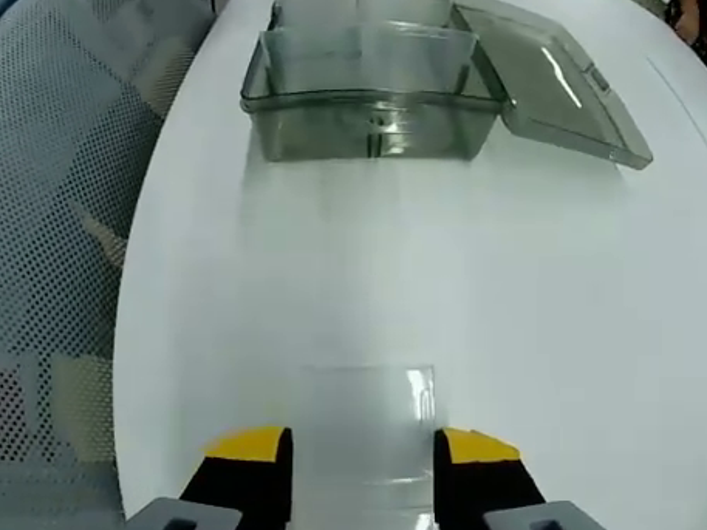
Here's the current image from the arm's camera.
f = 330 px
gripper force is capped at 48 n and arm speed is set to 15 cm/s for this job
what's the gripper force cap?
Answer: 48 n
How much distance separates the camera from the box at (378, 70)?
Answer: 189 mm
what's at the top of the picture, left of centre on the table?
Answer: an open clear grey plastic container
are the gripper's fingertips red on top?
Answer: no, they're yellow and black
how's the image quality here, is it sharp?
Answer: it's a bit soft and low-res, with some glare on the shiny plastic.
